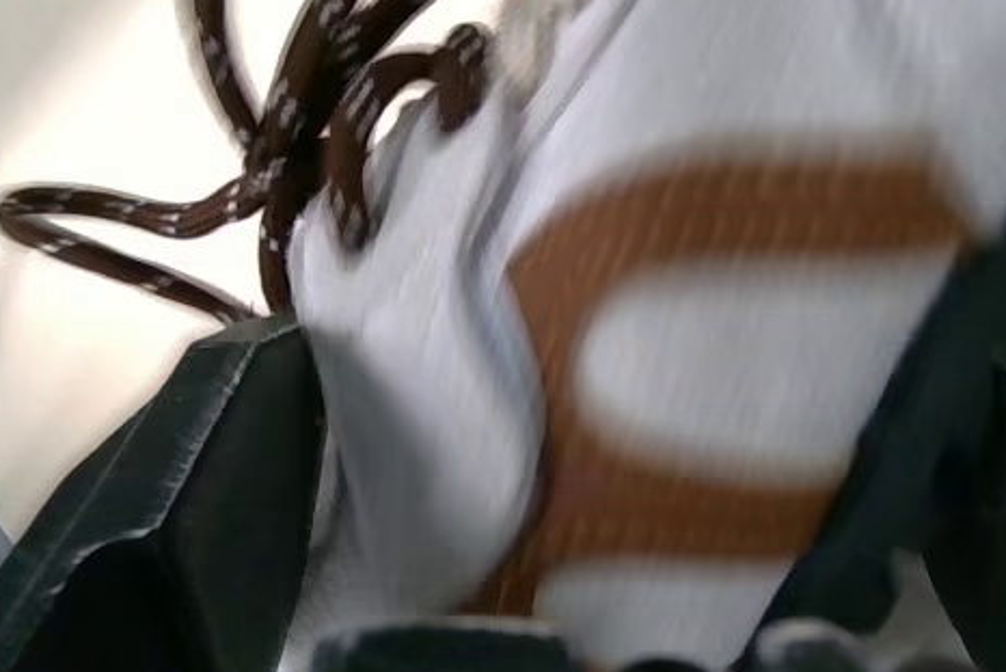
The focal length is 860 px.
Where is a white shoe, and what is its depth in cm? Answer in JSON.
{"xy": [836, 39], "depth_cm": 7.6}
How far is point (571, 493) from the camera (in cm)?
7.8
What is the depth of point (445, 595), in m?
0.082
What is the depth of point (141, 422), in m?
0.071
